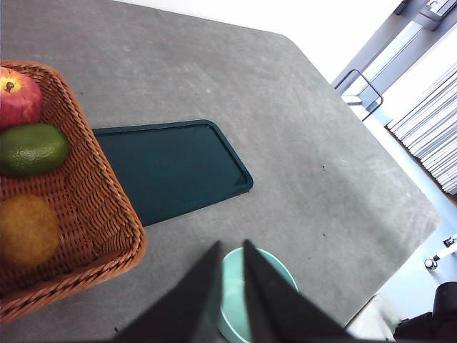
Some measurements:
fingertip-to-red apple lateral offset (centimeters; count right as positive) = -23
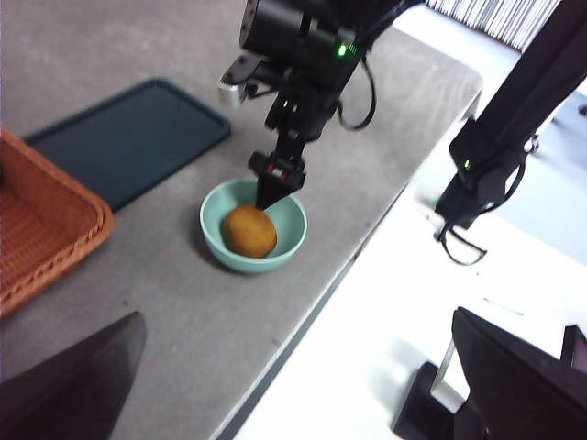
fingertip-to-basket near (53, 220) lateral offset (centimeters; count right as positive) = -26
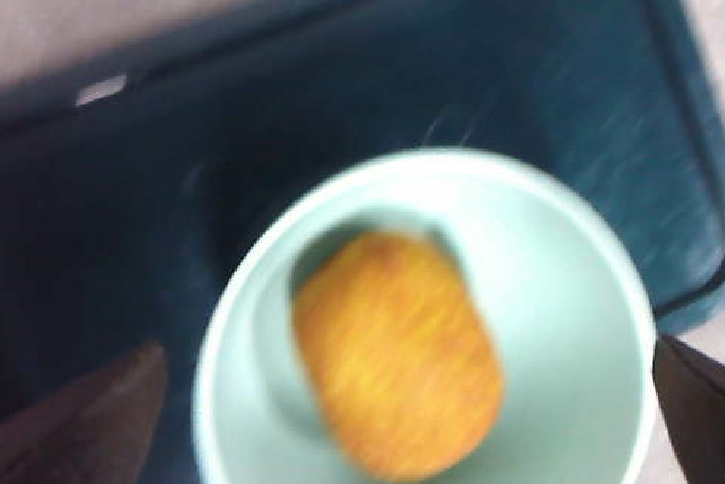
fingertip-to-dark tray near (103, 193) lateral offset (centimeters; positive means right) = -10
